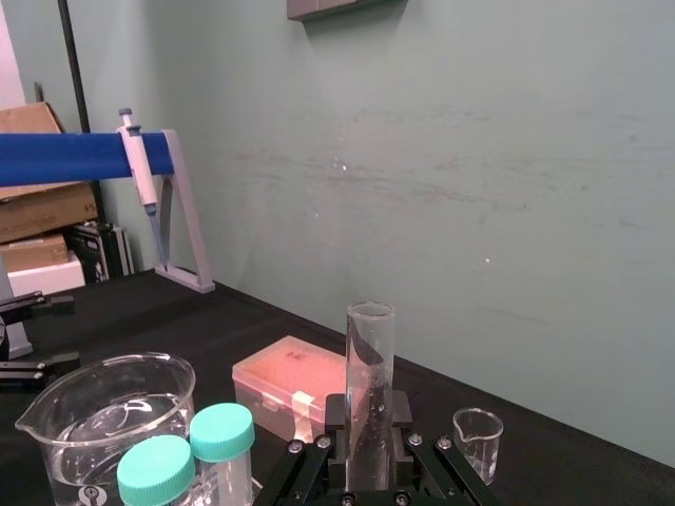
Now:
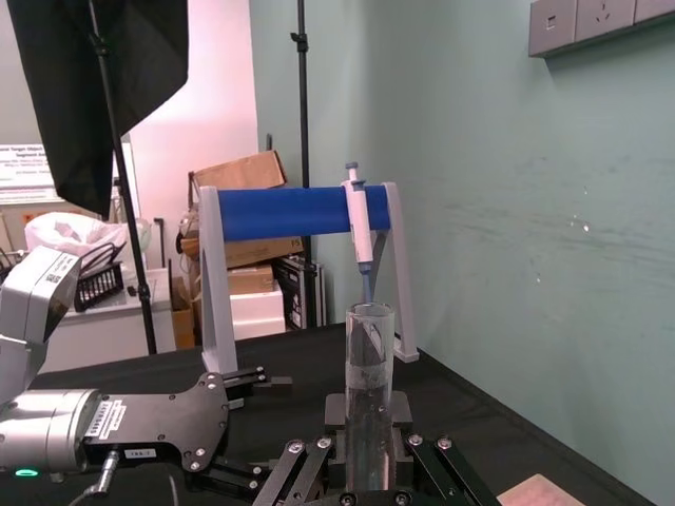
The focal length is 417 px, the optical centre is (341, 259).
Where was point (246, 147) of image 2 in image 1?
[9, 100]
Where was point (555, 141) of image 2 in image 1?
[316, 96]
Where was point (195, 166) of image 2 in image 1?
out of view
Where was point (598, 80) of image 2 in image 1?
[340, 45]
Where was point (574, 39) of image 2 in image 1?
[318, 7]
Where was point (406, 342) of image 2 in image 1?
[202, 276]
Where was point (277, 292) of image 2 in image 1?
[74, 263]
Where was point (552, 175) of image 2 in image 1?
[316, 125]
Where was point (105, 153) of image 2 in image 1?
out of view
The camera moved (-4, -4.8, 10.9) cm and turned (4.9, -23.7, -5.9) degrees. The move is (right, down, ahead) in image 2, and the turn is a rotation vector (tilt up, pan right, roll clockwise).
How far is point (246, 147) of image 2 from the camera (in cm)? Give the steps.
Match in image 1: (9, 100)
Lens distortion: small
With the camera's turn undone = (9, 100) rotated by (-4.9, 23.7, 5.9) degrees = (247, 146)
Disparity in x = 247 - 246 = 1 px, too small to triangulate
Depth ≈ 261.4 cm
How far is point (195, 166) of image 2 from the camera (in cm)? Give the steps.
Match in image 1: out of view, so can't triangulate
Depth ≈ 254.2 cm
